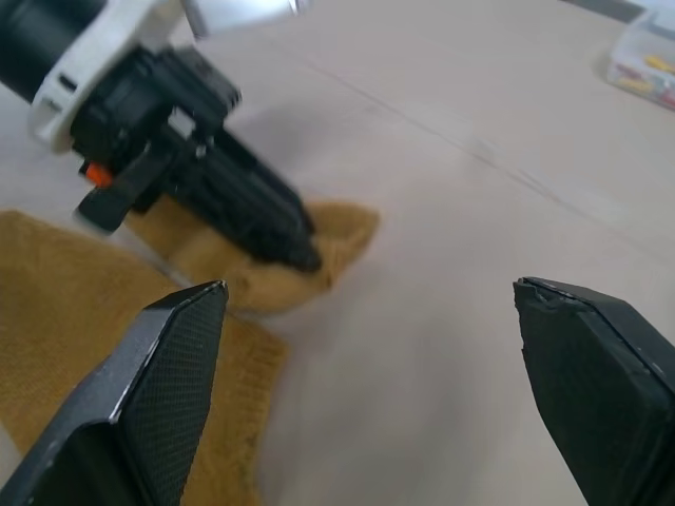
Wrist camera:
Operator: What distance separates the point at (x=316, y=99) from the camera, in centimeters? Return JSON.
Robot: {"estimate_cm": 29.9}
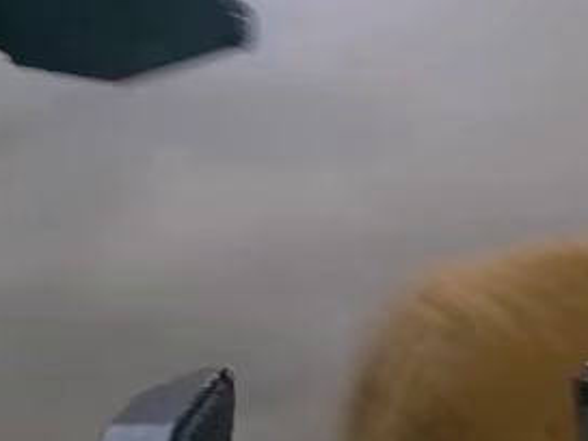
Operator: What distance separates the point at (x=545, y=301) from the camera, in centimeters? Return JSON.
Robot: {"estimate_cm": 12.2}
